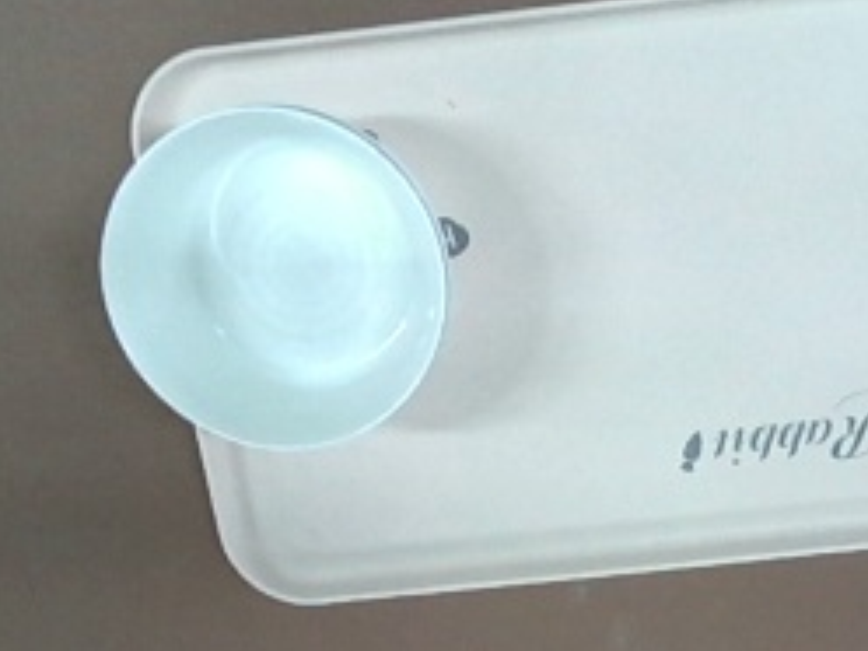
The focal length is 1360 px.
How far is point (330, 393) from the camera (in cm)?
51.4
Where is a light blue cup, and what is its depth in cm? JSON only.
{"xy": [271, 243], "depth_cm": 50.5}
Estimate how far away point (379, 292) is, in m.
0.507
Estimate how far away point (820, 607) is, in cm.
57.4
